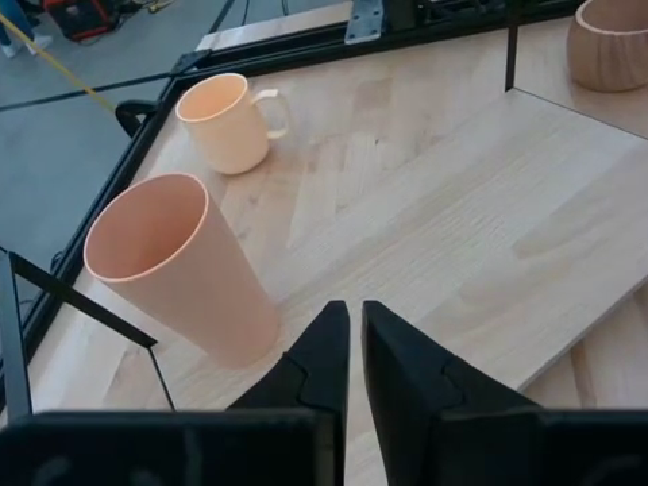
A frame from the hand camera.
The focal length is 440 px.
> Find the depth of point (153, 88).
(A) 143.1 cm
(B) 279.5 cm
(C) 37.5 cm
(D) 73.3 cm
B
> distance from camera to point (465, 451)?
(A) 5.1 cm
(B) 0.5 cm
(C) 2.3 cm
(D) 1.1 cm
A
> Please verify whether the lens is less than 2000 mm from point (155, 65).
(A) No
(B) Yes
A
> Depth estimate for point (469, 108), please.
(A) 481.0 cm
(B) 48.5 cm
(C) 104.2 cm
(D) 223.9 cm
B
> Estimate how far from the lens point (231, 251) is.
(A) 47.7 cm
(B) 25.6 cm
B
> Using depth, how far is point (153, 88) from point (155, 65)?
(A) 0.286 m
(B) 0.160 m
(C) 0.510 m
A
